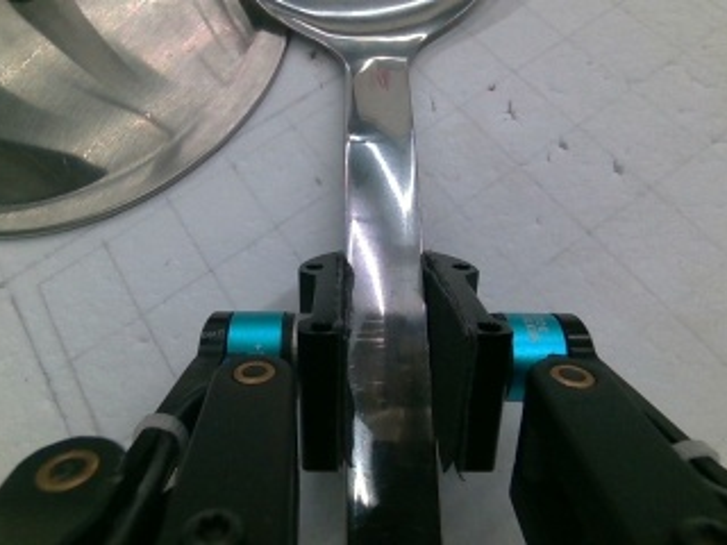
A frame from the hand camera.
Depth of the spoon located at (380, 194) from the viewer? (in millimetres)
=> about 107 millimetres
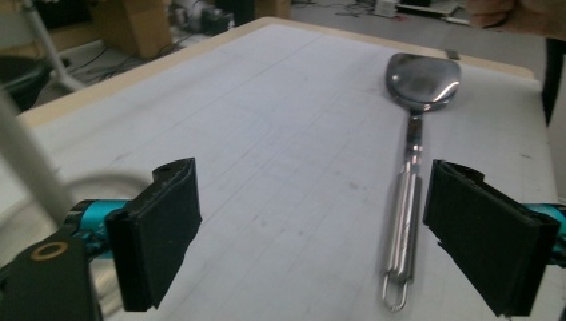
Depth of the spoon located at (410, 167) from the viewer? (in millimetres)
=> about 290 millimetres
